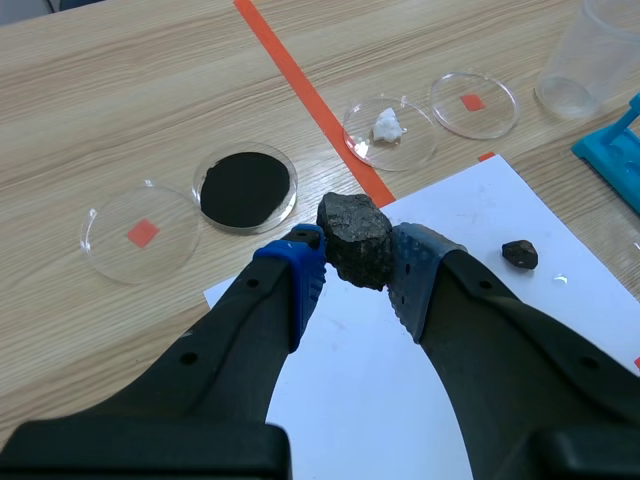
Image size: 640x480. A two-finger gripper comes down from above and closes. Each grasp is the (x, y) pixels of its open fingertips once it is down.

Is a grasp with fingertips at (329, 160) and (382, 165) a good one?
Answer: No

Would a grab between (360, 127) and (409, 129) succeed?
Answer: Yes

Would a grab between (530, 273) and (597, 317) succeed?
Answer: No

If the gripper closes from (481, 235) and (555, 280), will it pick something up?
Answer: Yes

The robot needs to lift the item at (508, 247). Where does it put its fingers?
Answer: [[494, 265], [538, 251]]

